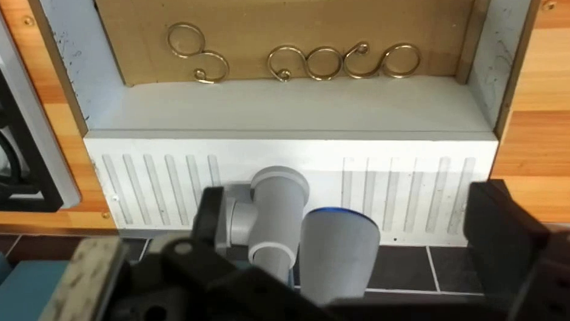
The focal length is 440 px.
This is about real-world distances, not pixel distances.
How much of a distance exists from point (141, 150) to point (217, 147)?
65mm

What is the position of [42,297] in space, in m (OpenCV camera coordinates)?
(-0.193, 0.109, 0.352)

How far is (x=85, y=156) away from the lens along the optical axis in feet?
1.219

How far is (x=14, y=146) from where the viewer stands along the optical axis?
1.160ft

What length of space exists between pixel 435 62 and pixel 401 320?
0.327 m

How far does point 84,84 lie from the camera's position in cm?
36.7

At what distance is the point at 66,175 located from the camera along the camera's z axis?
0.377 m

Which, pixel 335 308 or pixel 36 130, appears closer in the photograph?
pixel 335 308

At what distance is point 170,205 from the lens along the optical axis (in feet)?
1.284

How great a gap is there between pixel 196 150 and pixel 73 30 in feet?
0.457

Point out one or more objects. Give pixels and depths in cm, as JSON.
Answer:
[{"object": "column", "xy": [278, 206], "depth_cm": 33.2}, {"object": "sink", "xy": [275, 107], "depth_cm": 37.1}]

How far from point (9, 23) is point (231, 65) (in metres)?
0.174

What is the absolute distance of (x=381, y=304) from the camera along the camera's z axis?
9.8cm

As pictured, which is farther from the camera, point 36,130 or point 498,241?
point 36,130

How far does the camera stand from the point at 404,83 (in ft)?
1.252

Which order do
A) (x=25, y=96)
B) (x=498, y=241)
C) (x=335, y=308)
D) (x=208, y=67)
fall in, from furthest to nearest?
(x=208, y=67) → (x=25, y=96) → (x=498, y=241) → (x=335, y=308)

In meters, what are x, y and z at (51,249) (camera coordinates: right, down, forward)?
(-0.217, 0.083, 0.411)

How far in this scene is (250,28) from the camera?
0.380 meters
